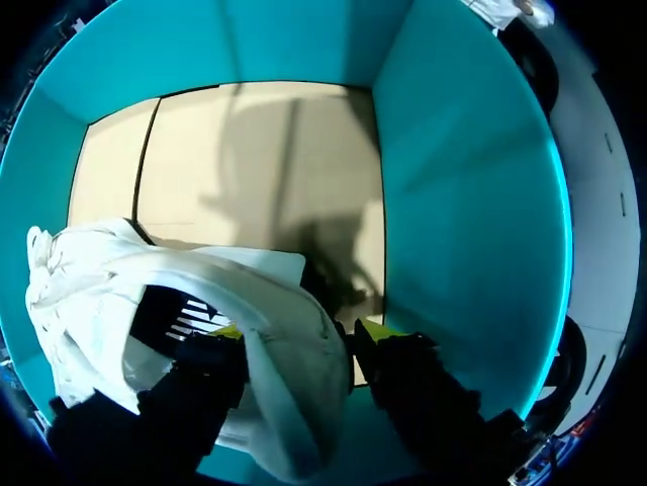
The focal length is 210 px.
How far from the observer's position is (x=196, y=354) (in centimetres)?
6.4

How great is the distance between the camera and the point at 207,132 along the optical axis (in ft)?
0.478

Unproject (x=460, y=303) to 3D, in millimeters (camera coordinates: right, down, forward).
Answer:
(66, 28, 79)

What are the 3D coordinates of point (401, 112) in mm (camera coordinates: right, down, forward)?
(59, -91, 122)

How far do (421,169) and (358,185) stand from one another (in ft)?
0.191

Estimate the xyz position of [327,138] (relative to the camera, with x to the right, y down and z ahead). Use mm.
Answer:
(8, -84, 158)

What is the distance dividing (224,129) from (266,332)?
0.518 feet

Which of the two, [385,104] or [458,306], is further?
[385,104]

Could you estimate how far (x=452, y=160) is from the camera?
82 mm

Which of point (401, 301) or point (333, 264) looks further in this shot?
point (333, 264)

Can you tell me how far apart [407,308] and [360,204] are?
84mm

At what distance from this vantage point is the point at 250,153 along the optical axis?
15.0 cm

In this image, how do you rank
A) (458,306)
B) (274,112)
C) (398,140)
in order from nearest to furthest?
(458,306), (398,140), (274,112)

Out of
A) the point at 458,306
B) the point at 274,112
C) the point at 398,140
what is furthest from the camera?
the point at 274,112

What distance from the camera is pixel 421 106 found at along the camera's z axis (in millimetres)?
98

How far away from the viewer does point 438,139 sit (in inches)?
3.53

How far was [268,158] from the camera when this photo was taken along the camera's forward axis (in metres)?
0.152

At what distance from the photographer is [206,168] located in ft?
0.476

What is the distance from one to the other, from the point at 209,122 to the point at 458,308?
0.712ft

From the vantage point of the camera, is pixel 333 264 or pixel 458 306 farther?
pixel 333 264

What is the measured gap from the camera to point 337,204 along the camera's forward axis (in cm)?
15.7

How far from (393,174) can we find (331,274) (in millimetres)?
87

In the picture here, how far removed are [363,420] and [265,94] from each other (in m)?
0.271
